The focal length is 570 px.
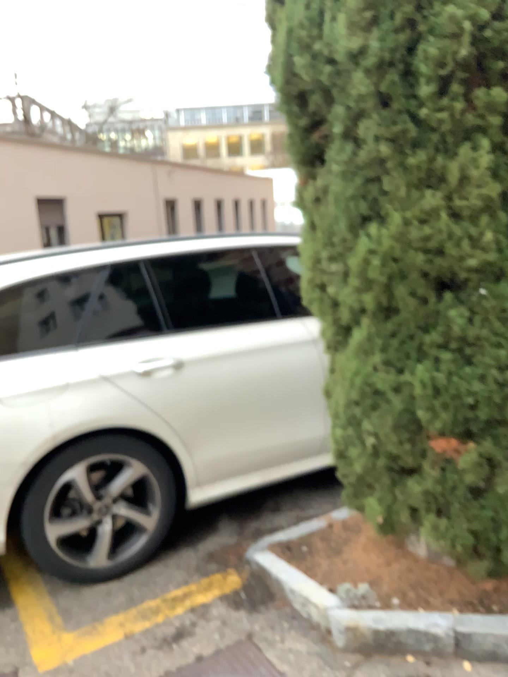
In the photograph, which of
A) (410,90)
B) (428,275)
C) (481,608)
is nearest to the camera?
(410,90)

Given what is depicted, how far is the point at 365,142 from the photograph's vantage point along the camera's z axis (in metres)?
1.68

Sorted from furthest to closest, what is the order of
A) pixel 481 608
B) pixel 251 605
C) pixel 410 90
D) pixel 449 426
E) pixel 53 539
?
pixel 53 539
pixel 251 605
pixel 481 608
pixel 449 426
pixel 410 90

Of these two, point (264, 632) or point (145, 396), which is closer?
point (264, 632)

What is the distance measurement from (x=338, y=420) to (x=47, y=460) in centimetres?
118

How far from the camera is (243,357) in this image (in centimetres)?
271

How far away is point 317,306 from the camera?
211 centimetres

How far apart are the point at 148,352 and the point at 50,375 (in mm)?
424

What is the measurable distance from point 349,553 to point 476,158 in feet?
5.41

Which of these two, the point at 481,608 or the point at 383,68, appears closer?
the point at 383,68

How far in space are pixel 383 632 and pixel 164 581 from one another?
101cm

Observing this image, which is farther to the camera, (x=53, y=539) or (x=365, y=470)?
(x=53, y=539)

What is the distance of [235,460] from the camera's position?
275cm

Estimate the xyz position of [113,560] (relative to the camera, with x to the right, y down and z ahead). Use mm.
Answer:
(-613, 1013, 2533)

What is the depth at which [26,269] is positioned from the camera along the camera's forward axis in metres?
2.52

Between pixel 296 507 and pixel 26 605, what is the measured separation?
1.35m

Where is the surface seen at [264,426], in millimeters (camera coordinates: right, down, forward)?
(57, 459, 2781)

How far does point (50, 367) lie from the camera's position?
238 centimetres

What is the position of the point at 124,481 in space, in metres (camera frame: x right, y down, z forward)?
(-0.56, 0.66, 2.51)

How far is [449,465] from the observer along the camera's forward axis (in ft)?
6.16

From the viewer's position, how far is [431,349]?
175 centimetres

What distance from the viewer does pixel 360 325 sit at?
6.32ft

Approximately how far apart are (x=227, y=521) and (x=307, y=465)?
510 mm
